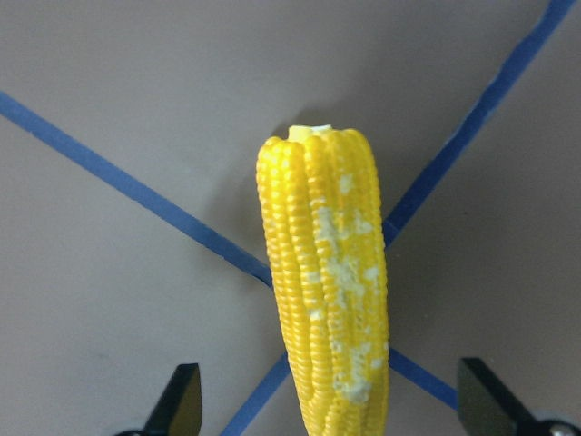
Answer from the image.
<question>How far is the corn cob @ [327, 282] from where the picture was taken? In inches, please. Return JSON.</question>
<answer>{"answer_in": 6.9}</answer>
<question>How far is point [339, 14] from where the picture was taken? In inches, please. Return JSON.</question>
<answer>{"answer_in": 7.8}</answer>
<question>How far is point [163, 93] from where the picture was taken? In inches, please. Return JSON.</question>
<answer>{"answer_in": 8.1}</answer>
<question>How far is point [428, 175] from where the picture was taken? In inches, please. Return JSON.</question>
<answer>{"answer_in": 8.5}</answer>
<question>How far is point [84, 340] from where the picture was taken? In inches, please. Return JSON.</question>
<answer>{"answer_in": 9.2}</answer>
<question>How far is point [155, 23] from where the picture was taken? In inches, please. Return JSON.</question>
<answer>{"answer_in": 7.8}</answer>
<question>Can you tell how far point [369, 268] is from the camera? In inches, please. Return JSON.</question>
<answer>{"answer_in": 7.0}</answer>
